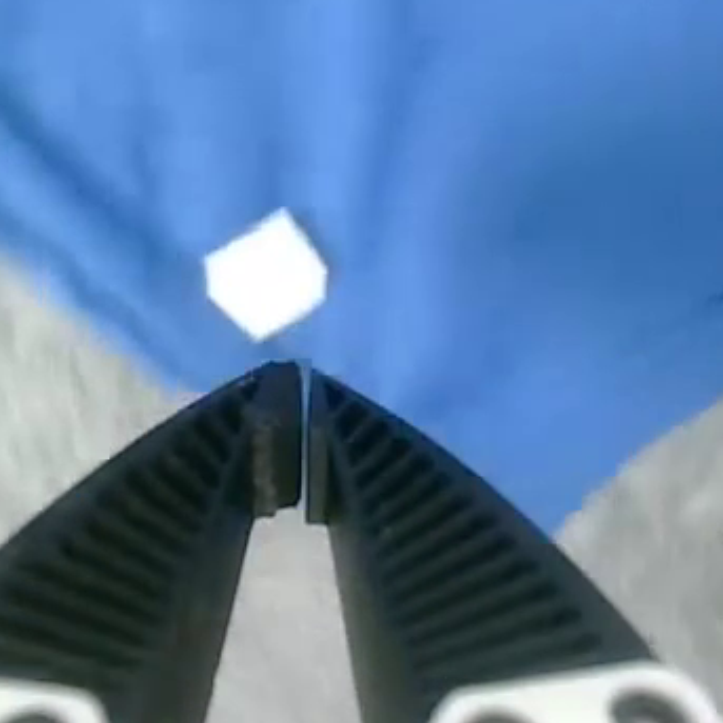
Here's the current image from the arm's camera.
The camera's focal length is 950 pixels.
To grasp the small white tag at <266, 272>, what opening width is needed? Best guess: 21 mm.
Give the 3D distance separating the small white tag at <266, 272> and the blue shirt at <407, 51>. Somewhere around 47 mm.
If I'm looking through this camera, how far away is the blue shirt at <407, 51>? Maybe 159 mm.
